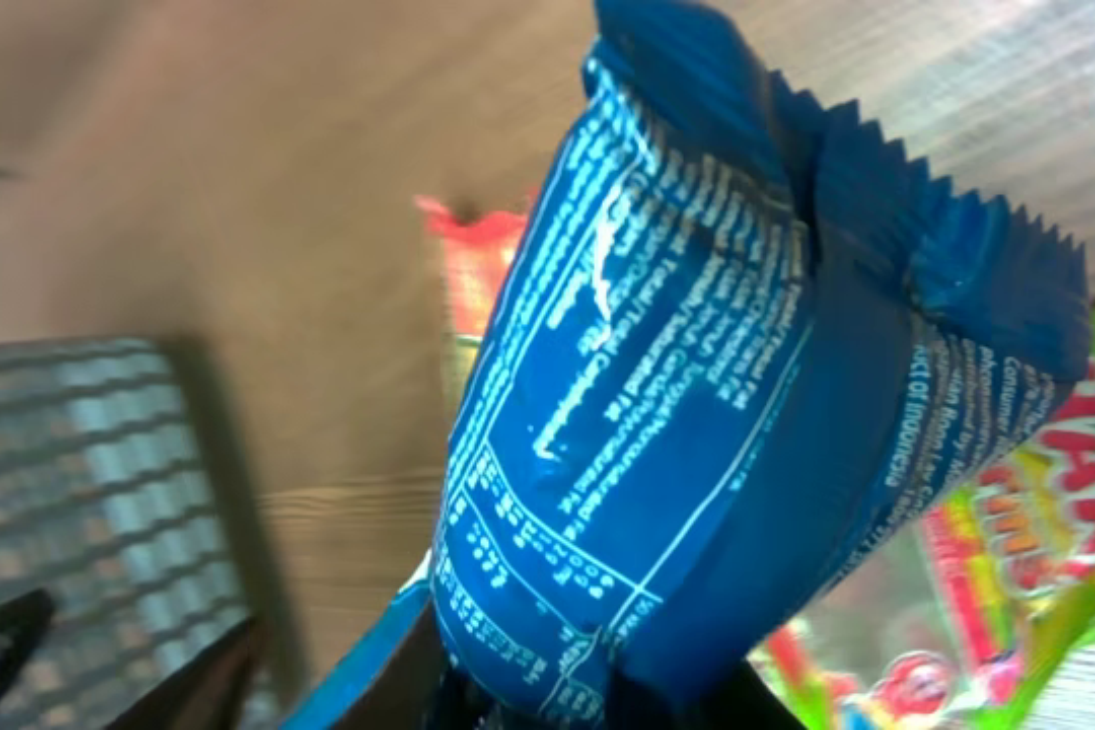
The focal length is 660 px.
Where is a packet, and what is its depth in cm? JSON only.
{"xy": [769, 357], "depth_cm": 5.7}
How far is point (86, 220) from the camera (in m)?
0.608
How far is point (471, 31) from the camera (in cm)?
31.8
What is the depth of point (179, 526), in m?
0.472
